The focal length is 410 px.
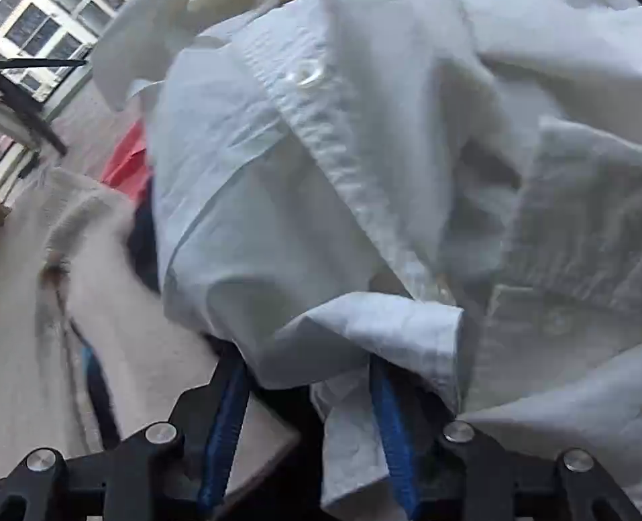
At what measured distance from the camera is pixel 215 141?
11.0cm

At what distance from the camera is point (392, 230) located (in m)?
0.101

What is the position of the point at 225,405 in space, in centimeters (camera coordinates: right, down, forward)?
(-2.2, 3.4, 9.1)

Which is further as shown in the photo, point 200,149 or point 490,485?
point 200,149

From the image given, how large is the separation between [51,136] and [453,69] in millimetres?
564

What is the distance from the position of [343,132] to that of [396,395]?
0.216ft

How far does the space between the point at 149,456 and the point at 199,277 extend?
4.8 centimetres

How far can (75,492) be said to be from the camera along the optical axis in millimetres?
61

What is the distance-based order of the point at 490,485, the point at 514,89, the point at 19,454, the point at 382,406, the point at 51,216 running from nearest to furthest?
the point at 490,485, the point at 382,406, the point at 514,89, the point at 19,454, the point at 51,216

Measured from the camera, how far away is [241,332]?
104mm

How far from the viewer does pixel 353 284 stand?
0.108 metres

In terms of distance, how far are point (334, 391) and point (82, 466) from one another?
0.244 feet

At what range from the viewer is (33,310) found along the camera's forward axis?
1.313ft

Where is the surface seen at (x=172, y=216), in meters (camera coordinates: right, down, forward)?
(-0.042, -0.012, 0.111)

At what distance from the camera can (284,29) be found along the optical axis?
0.115 m

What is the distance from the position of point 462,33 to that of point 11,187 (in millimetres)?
746

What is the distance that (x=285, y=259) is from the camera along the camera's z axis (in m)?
0.105

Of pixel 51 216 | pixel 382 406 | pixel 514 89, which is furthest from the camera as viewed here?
pixel 51 216

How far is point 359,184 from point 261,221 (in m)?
0.027

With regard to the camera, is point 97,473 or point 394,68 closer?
point 97,473

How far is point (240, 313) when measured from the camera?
10.3 cm

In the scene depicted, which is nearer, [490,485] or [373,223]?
[490,485]

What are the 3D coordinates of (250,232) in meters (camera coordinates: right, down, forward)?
(-0.018, -0.007, 0.104)
